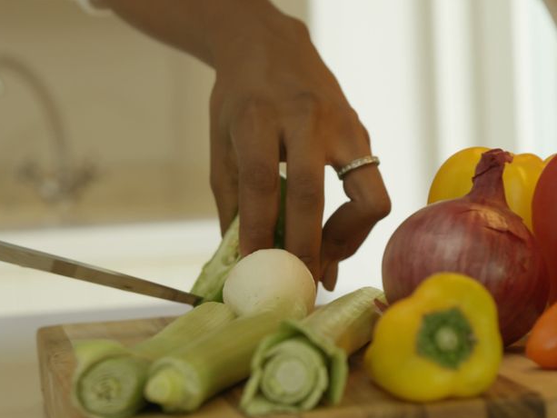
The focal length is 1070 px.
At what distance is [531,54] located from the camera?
3.17 m

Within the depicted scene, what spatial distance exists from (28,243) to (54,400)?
245cm

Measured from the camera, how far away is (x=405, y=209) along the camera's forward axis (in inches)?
119

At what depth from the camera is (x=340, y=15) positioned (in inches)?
129

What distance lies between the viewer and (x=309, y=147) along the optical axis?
84cm

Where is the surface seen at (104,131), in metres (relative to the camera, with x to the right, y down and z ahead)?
(-0.69, -0.31, 4.33)

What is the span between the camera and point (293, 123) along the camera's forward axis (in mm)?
849

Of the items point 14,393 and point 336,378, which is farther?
point 14,393

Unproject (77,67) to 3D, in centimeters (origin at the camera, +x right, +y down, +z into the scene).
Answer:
(-80, -57, 432)

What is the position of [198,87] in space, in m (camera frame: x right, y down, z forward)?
(-0.31, -0.48, 4.22)

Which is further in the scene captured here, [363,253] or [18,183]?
[18,183]

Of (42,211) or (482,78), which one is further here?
(42,211)

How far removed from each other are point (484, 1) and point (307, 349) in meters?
2.73

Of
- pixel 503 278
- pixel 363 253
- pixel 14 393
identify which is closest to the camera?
pixel 503 278

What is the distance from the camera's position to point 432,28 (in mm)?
3168

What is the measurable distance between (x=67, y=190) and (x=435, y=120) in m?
1.53

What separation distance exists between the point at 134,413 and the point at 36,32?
3956 millimetres

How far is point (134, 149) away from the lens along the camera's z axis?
14.2 feet

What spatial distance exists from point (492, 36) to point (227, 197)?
2305 millimetres

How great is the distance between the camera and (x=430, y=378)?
0.51m

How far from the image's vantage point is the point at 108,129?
4.33 metres

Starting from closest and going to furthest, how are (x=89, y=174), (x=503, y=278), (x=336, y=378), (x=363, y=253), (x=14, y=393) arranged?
1. (x=336, y=378)
2. (x=503, y=278)
3. (x=14, y=393)
4. (x=363, y=253)
5. (x=89, y=174)

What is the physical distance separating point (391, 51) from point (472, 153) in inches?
92.4
